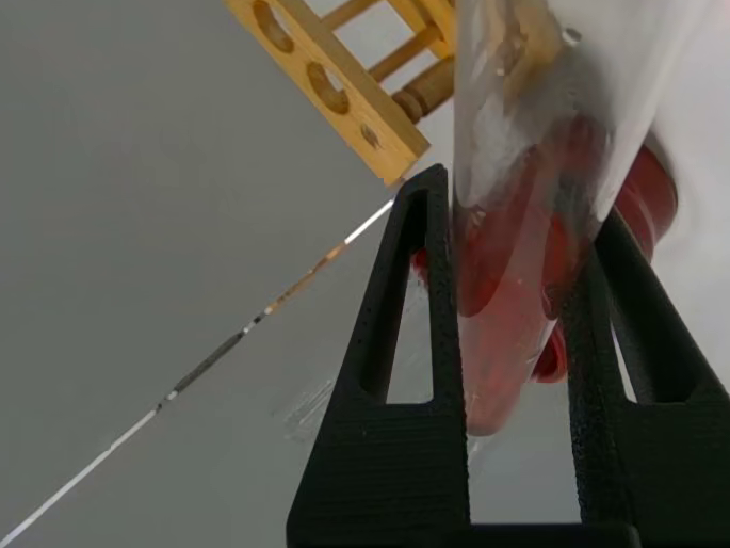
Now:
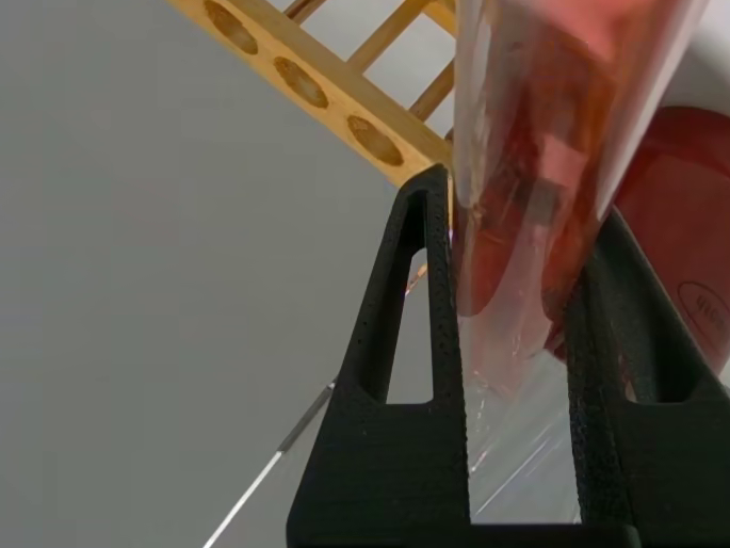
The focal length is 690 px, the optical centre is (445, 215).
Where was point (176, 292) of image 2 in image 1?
[100, 224]
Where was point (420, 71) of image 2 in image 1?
[372, 60]
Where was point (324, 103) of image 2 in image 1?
[289, 49]
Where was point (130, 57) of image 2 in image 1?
out of view
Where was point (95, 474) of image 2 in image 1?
out of view
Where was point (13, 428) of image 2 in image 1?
out of view
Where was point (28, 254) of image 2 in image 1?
out of view
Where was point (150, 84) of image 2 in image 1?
[112, 25]
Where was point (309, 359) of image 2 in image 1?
[218, 310]
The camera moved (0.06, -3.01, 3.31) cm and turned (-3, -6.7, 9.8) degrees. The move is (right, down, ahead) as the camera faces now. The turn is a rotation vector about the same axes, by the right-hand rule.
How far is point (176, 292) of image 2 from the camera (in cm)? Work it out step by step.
Match in image 1: (100, 224)
Lens distortion: small
With the camera's turn undone = (100, 224) rotated by (3, 6.7, -9.8) degrees = (199, 237)
Disparity in y = 237 - 292 = -55 px
Pixels from centre = 237 - 215 = 22 px
Depth = (focal length × move down - pixels from centre × move ahead) / disparity = (690 × (-3.01) - 22 × 3.31) / (-55) = (-2076.9 - 72.82) / (-55) = -2149.72 / (-55) = 39.1 cm
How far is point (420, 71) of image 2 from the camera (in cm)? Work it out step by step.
Match in image 1: (372, 60)
Lens distortion: small
With the camera's turn undone = (372, 60) rotated by (3, 6.7, -9.8) degrees = (424, 31)
Disparity in y = 31 - 71 = -40 px
Pixels from centre = 31 - 215 = -184 px
Depth = (focal length × move down - pixels from centre × move ahead) / disparity = (690 × (-3.01) - (-184) × 3.31) / (-40) = (-2076.9 - (-609.04)) / (-40) = -1467.86 / (-40) = 36.7 cm
